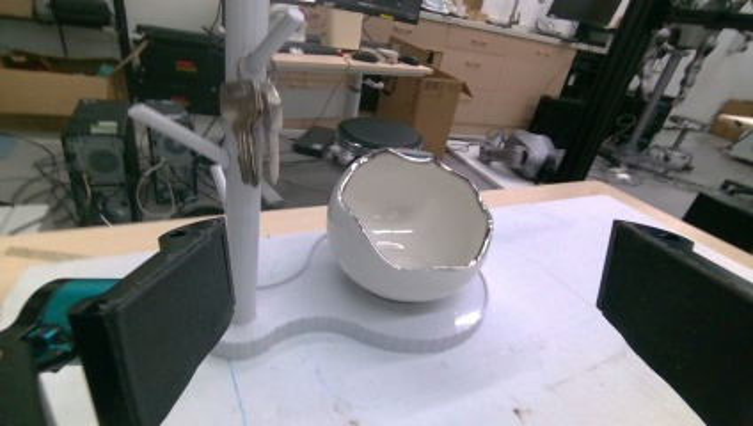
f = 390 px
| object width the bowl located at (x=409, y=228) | 130 millimetres. |
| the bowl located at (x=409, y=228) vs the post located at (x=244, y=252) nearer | The post. |
